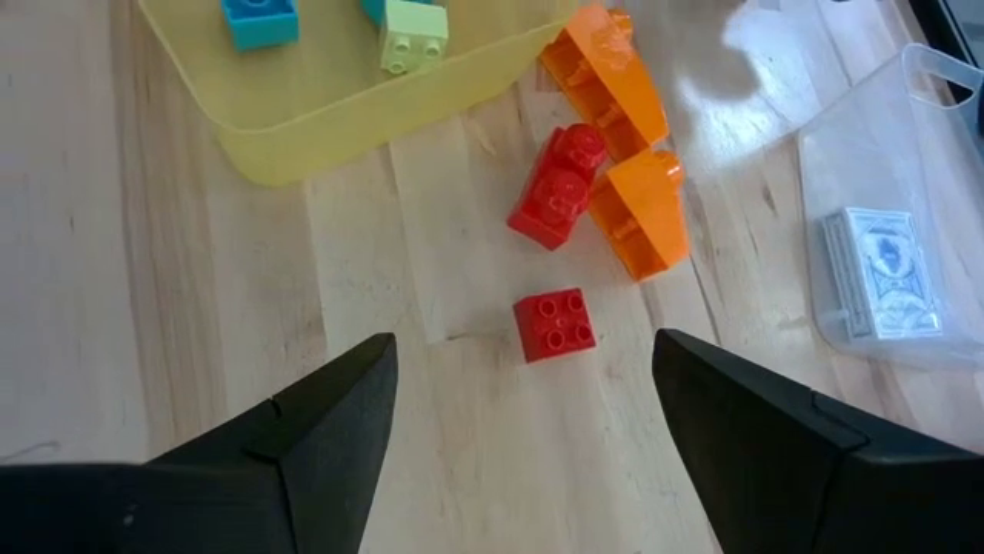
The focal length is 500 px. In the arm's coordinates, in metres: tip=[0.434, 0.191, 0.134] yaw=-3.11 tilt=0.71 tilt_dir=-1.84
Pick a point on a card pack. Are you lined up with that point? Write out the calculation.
Card pack: pixel (889, 270)
Where the gripper would land if it went straight down: (437, 402)
Error right in the image ~ 0.301 m
Error up in the image ~ 0.091 m
Image right, in the arm's axes = (cos(yaw), sin(yaw)) = (cos(-3.11), sin(-3.11)) = (-1.000, -0.032)
Image up, in the arm's axes = (-sin(yaw), cos(yaw)) = (0.032, -1.000)
Move = error right * image right + error up * image up = 0.301 * (-1.000, -0.032) + 0.091 * (0.032, -1.000) = (-0.298, -0.101) m
Target = tip + move = (0.434, 0.191) + (-0.298, -0.101) = (0.136, 0.090) m
Length of the move = sqrt((-0.298)**2 + (-0.101)**2) = 0.315 m
Lined up (within 0.02 m)? 0.315 >= 0.02, so no
